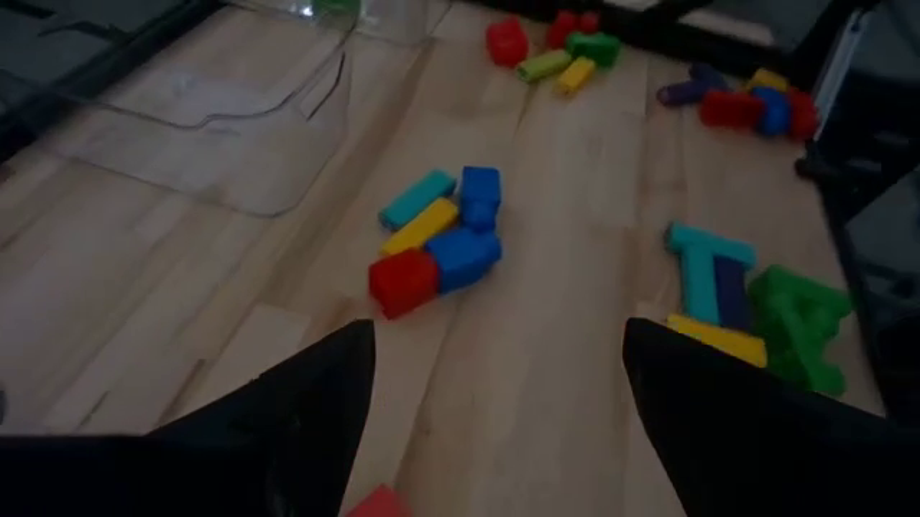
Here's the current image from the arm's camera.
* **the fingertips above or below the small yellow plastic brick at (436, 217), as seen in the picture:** below
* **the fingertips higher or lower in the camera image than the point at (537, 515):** higher
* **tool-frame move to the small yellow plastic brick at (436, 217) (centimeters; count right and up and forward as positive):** (-3.4, -4.1, 28.0)
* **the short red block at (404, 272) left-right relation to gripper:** left
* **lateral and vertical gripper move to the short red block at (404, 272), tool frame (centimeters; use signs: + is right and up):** (-5.3, -6.4)
